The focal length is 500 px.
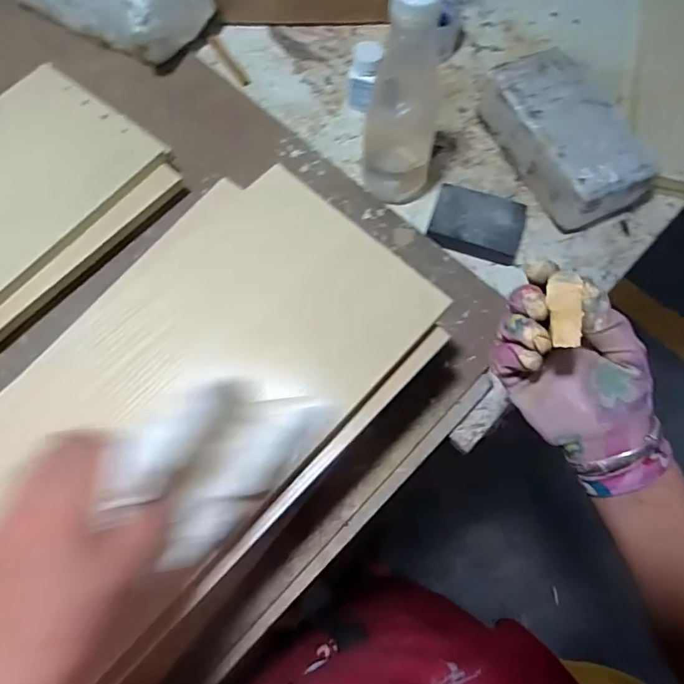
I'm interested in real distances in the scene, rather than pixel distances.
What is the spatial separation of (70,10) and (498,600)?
1.465 m

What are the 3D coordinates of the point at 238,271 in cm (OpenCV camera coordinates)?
(-8.8, -6.0, 42.3)

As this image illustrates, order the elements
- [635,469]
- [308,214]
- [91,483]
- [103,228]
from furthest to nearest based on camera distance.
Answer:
[103,228]
[308,214]
[635,469]
[91,483]

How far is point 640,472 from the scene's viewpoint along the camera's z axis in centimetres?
31.6

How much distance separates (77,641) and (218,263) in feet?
0.912

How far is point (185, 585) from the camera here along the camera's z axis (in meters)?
0.314

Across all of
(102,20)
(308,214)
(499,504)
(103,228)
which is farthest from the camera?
(499,504)

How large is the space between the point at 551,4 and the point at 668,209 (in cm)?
37.4

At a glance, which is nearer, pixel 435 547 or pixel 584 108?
pixel 584 108

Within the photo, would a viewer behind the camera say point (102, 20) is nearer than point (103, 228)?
No

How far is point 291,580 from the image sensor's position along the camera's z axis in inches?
16.93

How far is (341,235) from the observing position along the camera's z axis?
0.421m

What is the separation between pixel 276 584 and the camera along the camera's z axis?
42.7cm

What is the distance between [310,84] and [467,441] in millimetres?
494

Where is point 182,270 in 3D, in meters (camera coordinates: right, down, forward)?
(-0.132, -0.059, 0.409)

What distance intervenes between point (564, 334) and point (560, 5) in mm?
675

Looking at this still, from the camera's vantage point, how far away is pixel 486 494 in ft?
4.277

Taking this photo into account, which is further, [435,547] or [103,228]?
[435,547]

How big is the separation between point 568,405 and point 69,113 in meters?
0.582

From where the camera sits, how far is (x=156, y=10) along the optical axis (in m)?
0.571

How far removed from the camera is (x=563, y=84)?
1.867 feet

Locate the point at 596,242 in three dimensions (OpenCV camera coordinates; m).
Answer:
(0.290, -0.113, 0.564)

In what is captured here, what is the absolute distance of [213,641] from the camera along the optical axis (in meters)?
0.414
